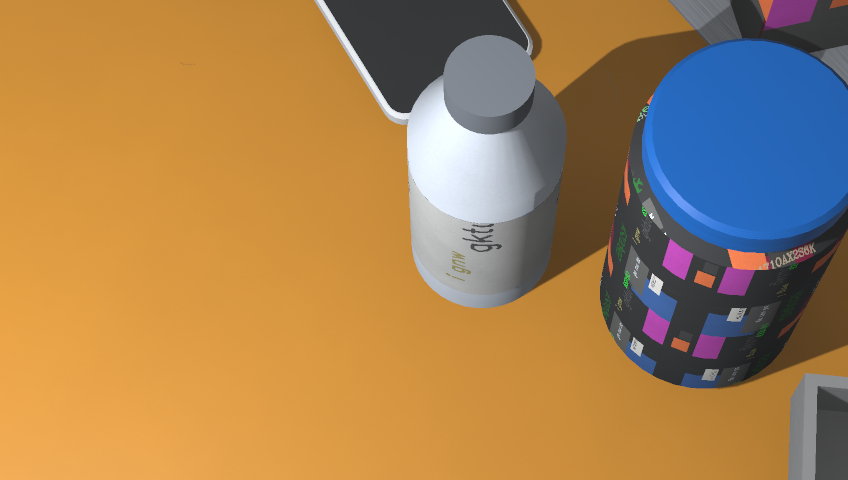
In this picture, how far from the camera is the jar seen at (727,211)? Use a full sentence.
The camera sees the jar seen at (727,211) at a depth of 21.9 inches.
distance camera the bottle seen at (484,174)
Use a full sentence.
In camera coordinates, the bottle seen at (484,174) has a depth of 23.7 inches.
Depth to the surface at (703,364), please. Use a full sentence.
The camera's distance to the surface at (703,364) comes out to 25.9 inches.
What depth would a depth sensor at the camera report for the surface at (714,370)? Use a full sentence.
In camera coordinates, the surface at (714,370) has a depth of 26.1 inches.
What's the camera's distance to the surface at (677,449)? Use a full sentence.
In this image, the depth of the surface at (677,449) is roughly 26.8 inches.
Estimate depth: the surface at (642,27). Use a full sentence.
The range from the camera to the surface at (642,27) is 29.6 inches.
